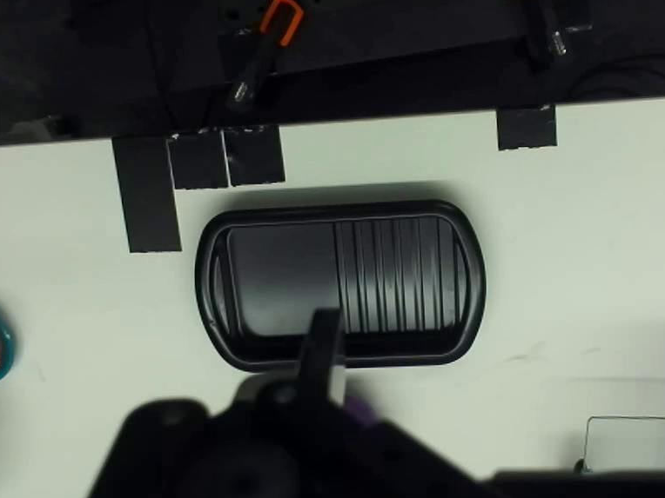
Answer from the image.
(1) What's the camera's distance to the door at (650, 441), in millimeters?
Solution: 596 mm.
(2) What's the camera's distance to the spot at (34, 415), in millimeters?
Solution: 690 mm.
(3) What's the camera's distance to the spot at (461, 211), in millimeters?
Solution: 561 mm.
(4) Seen from the camera, which is farther off, the spot at (131, 461) or the spot at (134, 196)?
Solution: The spot at (134, 196).
(5) whats closer to the camera the spot at (211, 116) or the spot at (430, 497)
Solution: The spot at (430, 497).
(6) Find the depth of the spot at (446, 202). Measure in millimeters.
Solution: 545 mm.
